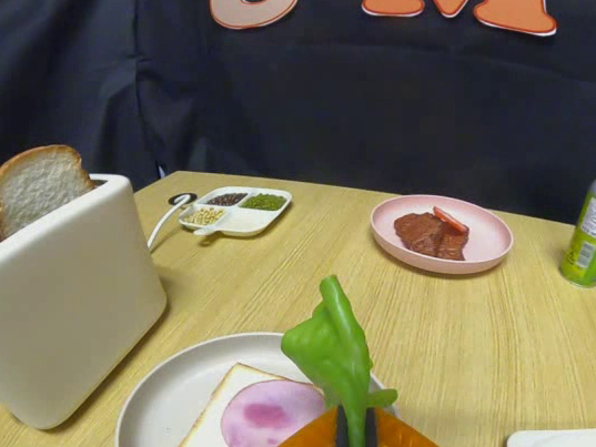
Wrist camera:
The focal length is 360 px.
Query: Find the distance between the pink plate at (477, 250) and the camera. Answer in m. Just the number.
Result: 0.464
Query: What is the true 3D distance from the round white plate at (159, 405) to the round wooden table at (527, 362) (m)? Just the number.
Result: 0.328
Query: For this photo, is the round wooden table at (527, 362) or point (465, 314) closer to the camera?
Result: round wooden table at (527, 362)
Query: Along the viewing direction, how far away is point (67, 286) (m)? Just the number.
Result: 0.239
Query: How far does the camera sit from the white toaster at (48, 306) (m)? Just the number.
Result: 0.221
